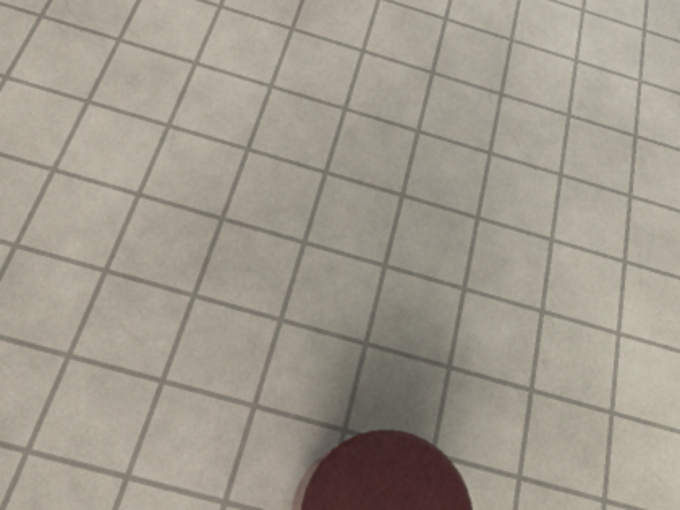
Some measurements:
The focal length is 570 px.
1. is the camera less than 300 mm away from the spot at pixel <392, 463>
Yes
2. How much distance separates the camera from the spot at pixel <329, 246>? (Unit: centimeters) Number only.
21.5
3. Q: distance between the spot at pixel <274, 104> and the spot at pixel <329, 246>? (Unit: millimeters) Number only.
66
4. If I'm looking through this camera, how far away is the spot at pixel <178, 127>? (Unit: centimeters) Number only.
22.7
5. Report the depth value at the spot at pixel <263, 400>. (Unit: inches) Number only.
7.5
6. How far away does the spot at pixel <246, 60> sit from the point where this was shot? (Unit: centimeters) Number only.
24.4
